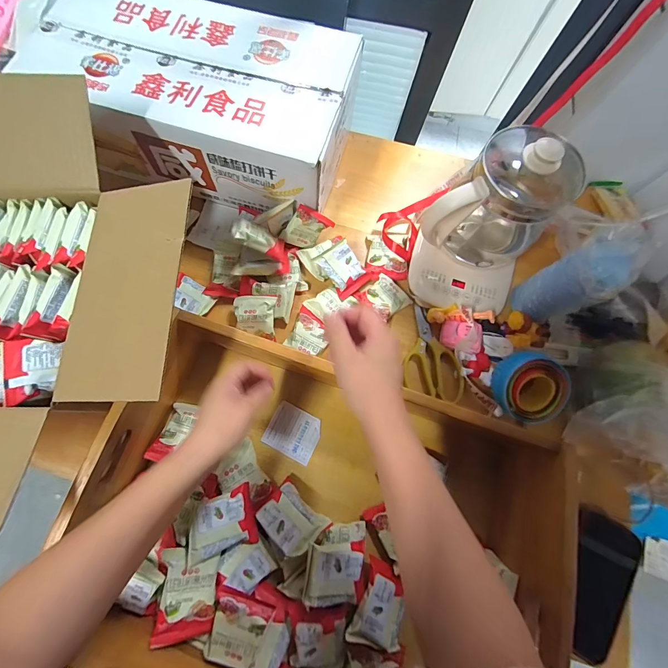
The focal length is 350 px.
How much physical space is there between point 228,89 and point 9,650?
2.038 feet

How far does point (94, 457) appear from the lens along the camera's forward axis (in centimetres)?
37.0

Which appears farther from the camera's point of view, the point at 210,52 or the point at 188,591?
the point at 210,52

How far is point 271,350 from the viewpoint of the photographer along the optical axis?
0.442 metres

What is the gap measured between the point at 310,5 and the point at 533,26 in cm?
108.1

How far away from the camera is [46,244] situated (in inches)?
15.79

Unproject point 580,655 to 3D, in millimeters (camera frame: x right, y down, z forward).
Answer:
(313, 409, 527)

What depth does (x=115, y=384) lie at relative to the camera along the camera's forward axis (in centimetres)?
33.4

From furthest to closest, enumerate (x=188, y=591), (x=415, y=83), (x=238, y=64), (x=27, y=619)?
1. (x=415, y=83)
2. (x=238, y=64)
3. (x=188, y=591)
4. (x=27, y=619)

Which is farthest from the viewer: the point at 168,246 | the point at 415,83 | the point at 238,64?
the point at 415,83

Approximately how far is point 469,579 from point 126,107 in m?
0.653

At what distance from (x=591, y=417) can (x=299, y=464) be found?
0.392 metres

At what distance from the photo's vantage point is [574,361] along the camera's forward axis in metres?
0.602

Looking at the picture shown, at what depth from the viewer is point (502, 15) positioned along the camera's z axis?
1162 millimetres

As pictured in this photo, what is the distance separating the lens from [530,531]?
44.3 cm

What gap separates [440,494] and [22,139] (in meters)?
0.752

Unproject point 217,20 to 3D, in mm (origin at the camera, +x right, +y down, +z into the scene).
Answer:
(-188, -503, 506)

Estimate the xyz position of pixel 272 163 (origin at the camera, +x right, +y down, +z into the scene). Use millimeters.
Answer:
(-91, -247, 479)

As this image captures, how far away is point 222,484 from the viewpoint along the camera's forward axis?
1.605ft

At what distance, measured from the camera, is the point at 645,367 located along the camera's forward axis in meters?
0.512

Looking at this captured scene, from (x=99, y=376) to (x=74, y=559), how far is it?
152 millimetres

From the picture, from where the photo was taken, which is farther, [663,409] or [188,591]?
[663,409]

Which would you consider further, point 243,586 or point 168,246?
point 243,586
